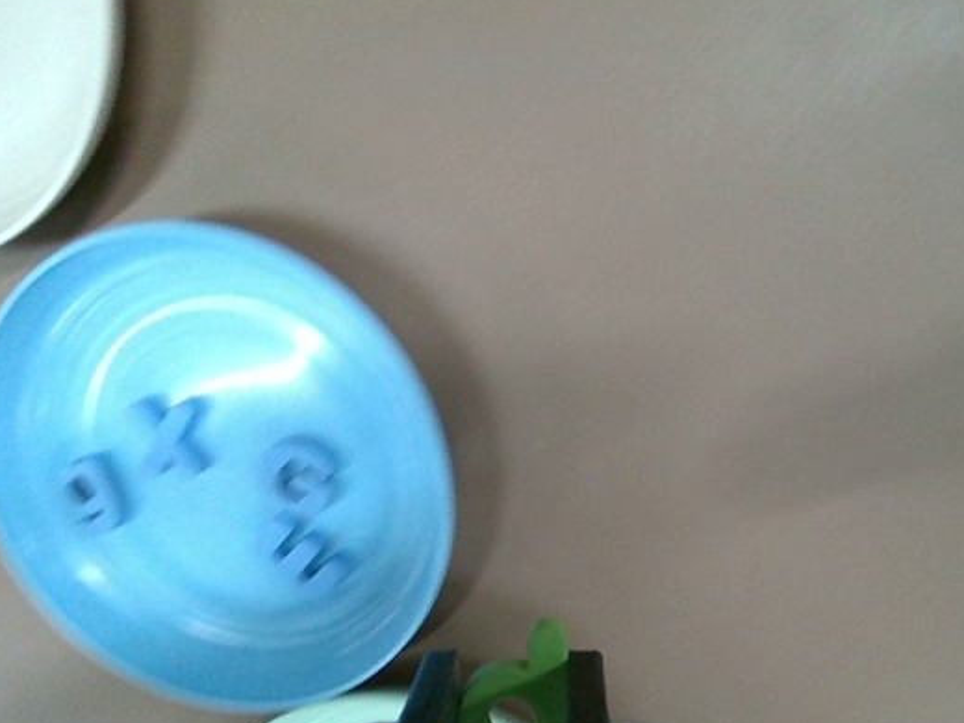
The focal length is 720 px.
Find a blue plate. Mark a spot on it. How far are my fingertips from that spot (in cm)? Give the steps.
Where the fingertips would meet: at (512, 686), depth: about 16.4 cm
Blue plate: at (212, 473), depth: about 29.6 cm
Ahead = object depth - fingertip depth = 29.6 - 16.4 = 13.2 cm
Right of the fingertips: about -13.3 cm
Down from the fingertips: about -4.0 cm
Total distance = sqrt(ahead^2 + right^2 + down^2) = sqrt(13.2^2 + (-13.3)^2 + (-4.0)^2) = 19.2 cm
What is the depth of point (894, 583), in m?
0.276
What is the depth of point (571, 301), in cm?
26.3
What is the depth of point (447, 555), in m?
0.270
